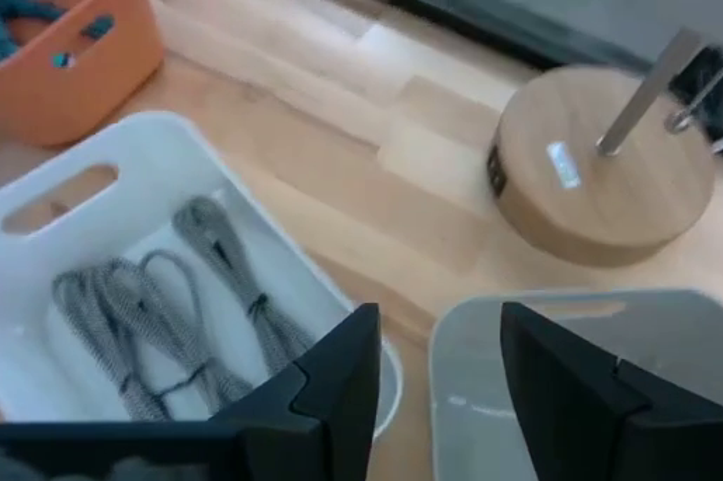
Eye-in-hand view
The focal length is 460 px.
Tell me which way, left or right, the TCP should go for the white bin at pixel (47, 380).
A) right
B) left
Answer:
B) left
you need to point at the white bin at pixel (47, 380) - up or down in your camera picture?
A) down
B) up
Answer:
A) down
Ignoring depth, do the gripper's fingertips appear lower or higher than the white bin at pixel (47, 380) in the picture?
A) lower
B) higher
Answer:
B) higher
